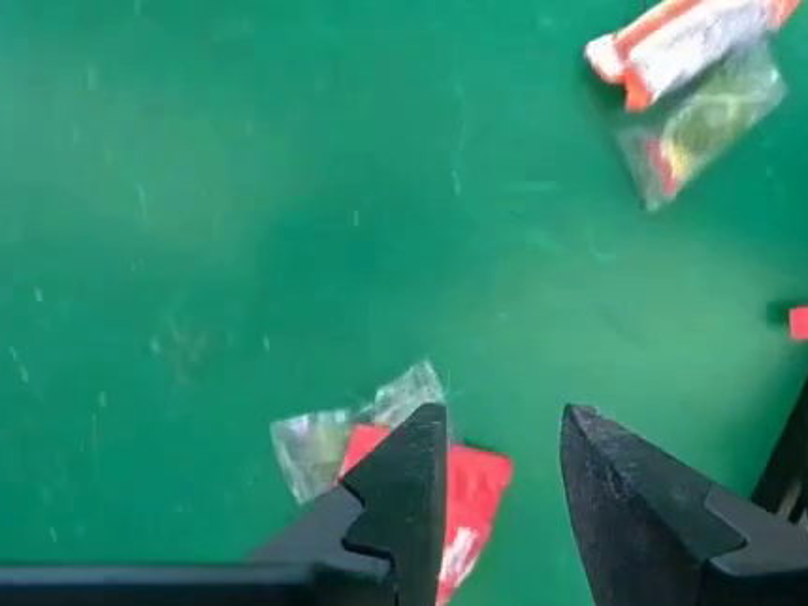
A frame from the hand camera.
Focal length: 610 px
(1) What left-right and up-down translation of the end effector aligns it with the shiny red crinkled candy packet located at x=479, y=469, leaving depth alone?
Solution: 3 mm left / 94 mm down
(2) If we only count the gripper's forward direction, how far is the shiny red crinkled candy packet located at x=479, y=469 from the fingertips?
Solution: 135 mm
